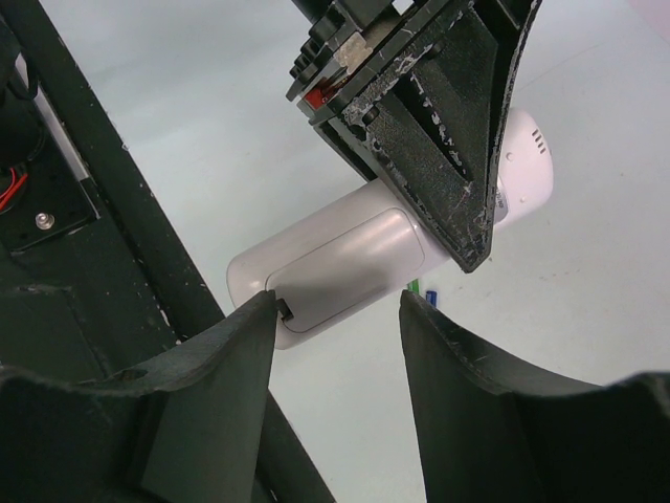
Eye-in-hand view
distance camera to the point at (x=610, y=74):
52.5 cm
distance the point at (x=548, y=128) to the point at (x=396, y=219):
41.8 cm
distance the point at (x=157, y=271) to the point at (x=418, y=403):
30.5 cm
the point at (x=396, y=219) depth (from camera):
15.5 cm
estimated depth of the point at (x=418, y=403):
11.3 cm
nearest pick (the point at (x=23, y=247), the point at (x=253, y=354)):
the point at (x=253, y=354)
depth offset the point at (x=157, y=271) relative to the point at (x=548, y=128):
-12.4 cm
